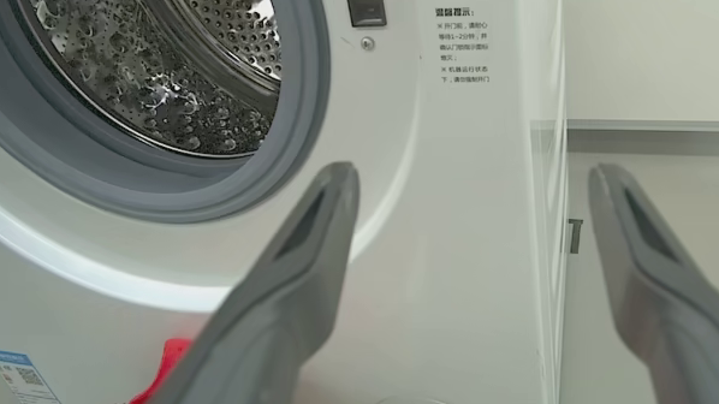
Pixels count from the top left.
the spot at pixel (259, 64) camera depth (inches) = 30
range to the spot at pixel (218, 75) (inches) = 30
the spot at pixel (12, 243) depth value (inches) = 22
